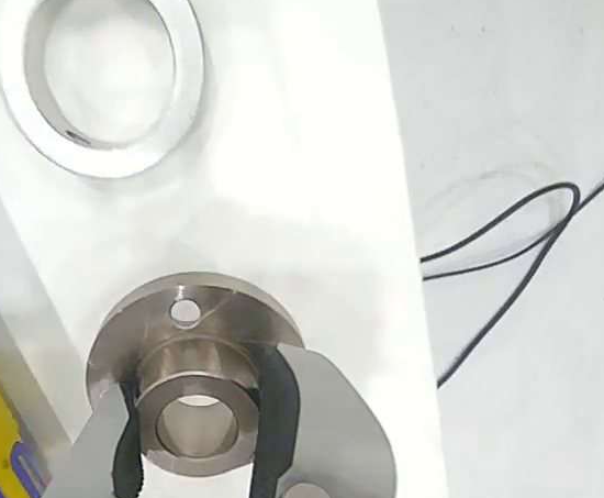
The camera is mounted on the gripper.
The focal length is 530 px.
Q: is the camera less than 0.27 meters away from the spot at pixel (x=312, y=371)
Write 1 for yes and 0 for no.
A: 1
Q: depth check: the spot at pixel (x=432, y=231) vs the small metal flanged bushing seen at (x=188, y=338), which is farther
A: spot at pixel (x=432, y=231)
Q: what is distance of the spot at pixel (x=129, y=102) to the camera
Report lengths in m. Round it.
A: 0.15
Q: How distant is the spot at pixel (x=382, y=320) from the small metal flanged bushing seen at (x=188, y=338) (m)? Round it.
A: 0.07
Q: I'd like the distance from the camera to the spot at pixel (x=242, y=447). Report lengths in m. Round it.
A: 0.12
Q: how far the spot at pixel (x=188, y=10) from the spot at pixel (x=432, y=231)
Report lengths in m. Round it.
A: 0.68
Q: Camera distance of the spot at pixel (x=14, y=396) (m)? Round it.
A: 0.17
